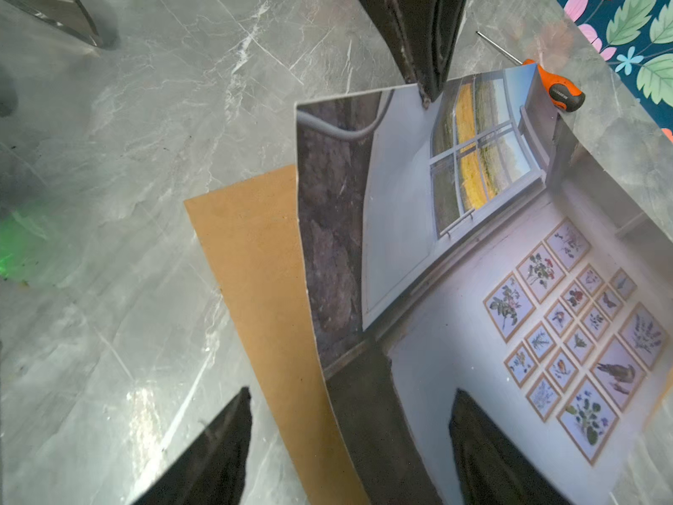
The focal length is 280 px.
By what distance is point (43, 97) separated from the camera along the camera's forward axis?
0.722ft

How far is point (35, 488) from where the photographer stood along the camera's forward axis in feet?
0.486

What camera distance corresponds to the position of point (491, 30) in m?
0.378

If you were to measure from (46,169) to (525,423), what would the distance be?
0.372 metres

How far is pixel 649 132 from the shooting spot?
0.368 m

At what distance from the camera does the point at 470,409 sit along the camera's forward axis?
0.272 ft

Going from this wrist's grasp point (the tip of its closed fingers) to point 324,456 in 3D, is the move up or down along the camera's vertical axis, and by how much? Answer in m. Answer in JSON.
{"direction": "down", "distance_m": 0.065}

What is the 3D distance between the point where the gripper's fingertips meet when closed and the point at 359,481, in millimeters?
108

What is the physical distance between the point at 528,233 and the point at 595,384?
124 mm

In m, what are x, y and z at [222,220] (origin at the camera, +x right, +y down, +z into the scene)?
(-0.083, -0.022, 0.211)

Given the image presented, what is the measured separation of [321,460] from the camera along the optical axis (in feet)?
0.557

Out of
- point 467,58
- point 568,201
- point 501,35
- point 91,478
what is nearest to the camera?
point 91,478

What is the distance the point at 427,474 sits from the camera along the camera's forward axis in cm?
17.6

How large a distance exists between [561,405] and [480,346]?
0.072 m

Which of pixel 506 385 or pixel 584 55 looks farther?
pixel 584 55

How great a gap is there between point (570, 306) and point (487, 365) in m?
0.104

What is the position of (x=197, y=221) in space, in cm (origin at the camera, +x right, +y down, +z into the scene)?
(-9.9, -2.1, 20.7)

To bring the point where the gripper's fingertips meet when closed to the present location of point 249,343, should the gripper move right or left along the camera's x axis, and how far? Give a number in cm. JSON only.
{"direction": "left", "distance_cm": 5.9}

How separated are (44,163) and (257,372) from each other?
0.199 metres

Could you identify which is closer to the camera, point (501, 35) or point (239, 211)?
point (239, 211)

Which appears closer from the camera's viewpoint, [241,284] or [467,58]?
[241,284]

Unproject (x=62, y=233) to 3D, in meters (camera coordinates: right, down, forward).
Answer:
(-0.175, -0.012, 0.190)

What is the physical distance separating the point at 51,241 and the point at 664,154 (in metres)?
0.661

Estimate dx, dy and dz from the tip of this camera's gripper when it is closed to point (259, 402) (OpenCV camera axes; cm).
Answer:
(-5.0, 3.7, 8.1)

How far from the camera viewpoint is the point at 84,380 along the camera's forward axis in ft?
0.543

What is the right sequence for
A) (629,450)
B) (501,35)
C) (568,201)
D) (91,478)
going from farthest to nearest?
(501,35) > (568,201) > (629,450) > (91,478)

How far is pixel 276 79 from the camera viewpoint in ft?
0.887
